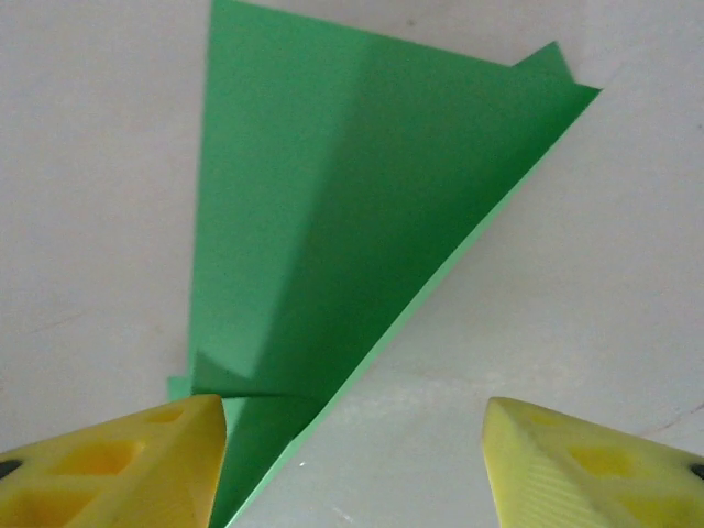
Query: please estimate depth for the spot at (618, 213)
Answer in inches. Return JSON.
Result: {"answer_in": 4.4}
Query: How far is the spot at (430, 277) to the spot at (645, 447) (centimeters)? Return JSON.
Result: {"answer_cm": 6.1}
